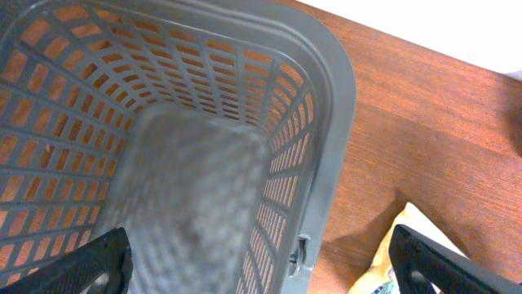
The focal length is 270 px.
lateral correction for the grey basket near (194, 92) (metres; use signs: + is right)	-0.092
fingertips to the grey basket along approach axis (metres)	0.287
